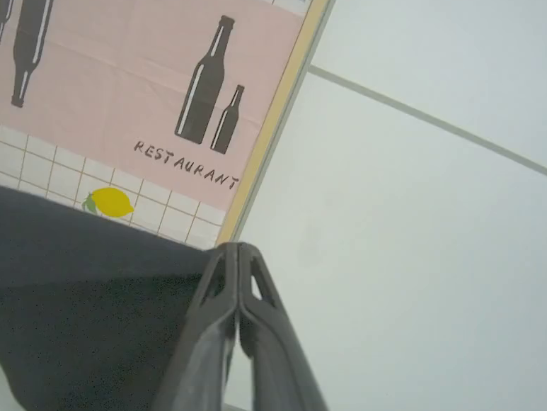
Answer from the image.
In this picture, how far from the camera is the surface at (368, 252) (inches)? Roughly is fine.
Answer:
28
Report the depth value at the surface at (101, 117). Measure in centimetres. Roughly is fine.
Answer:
48
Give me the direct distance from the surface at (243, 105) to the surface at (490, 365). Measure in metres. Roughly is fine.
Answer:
0.77
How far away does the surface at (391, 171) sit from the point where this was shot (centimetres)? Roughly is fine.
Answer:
65
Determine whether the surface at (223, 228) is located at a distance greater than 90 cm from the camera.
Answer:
no
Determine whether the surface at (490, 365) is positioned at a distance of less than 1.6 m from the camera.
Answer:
yes
